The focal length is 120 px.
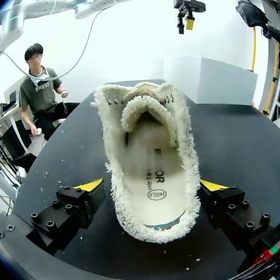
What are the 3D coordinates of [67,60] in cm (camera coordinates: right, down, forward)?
(-85.4, -89.3, 101.6)

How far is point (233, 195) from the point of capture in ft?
0.18

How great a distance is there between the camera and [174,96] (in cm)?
11.4

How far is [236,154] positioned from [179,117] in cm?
14.3

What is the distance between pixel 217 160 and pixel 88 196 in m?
0.17

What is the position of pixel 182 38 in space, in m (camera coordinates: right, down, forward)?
(0.454, -1.184, 1.015)

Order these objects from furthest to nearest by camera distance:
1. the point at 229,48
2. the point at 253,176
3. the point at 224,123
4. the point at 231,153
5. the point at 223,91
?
the point at 229,48
the point at 223,91
the point at 224,123
the point at 231,153
the point at 253,176

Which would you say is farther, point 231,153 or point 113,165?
point 231,153

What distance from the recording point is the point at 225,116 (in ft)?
0.85

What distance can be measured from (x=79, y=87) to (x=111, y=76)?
1.392 ft

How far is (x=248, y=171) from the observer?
128mm

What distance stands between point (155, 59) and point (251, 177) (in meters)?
1.44

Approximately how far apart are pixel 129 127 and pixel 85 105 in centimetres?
30.1

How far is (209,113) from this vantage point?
0.27 metres

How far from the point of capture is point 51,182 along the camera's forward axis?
14.1cm

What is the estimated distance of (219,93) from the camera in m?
0.31

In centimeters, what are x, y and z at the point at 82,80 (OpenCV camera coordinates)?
(-71.5, -70.1, 125.0)

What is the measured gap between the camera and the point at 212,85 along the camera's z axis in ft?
0.95

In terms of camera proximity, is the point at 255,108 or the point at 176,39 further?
the point at 176,39

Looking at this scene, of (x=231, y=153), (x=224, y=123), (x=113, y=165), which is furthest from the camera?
(x=224, y=123)

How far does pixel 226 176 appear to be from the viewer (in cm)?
13.1

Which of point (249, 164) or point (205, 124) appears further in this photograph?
point (205, 124)

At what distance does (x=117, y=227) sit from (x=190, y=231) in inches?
2.80
